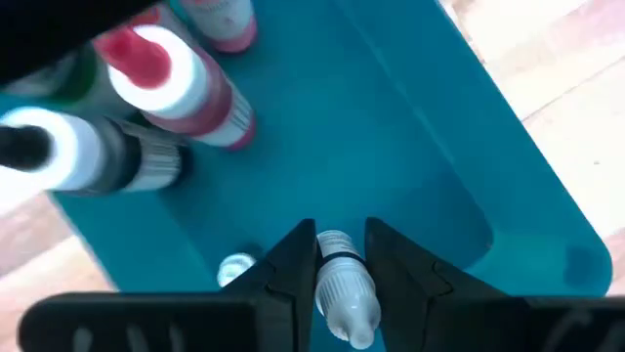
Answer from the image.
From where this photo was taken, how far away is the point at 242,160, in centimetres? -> about 20.2 cm
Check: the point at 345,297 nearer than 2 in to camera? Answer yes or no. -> no
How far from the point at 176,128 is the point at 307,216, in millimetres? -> about 104 mm
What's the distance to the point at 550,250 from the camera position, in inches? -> about 6.4 in
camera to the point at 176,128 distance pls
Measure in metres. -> about 0.121 m
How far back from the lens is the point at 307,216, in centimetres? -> about 20.3 cm
